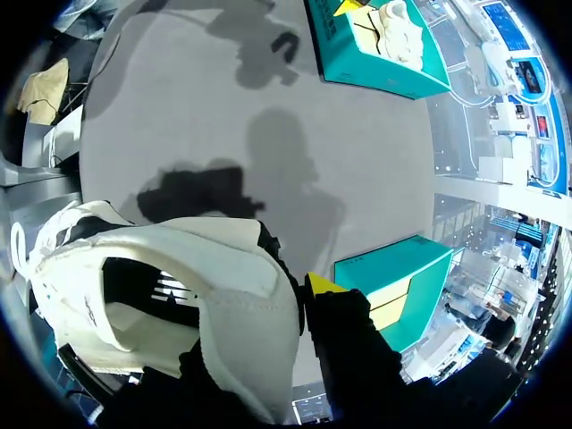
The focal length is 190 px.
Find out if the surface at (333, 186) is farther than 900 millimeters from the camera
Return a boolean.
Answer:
false
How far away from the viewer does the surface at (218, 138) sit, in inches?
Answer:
around 12.6 inches
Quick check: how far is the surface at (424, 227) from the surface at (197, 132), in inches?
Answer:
around 25.5 inches
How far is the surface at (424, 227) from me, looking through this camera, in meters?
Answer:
around 0.477 meters
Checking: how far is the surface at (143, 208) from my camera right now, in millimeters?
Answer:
around 304 millimeters
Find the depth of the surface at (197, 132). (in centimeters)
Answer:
around 30.7 centimeters
